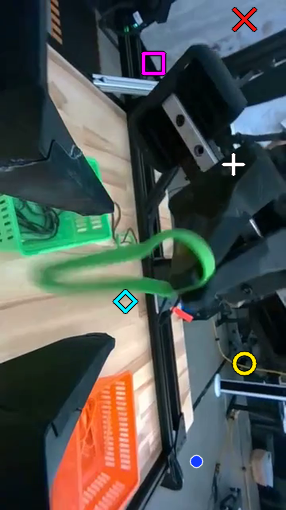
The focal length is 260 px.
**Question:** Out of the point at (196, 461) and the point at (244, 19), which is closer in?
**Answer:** point at (244, 19)

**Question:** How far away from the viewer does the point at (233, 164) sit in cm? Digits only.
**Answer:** 12

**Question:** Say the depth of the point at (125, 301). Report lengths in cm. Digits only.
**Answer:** 48

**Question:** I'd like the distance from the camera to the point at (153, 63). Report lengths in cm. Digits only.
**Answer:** 272

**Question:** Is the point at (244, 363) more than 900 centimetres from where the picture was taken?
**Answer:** no

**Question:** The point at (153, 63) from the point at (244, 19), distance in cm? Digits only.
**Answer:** 93

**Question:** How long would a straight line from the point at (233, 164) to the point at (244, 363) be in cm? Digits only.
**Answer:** 486

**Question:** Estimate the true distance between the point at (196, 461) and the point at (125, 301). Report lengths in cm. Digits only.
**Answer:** 313

